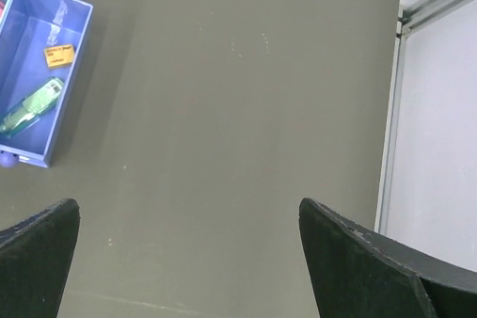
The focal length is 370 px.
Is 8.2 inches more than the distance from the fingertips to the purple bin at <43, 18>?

no

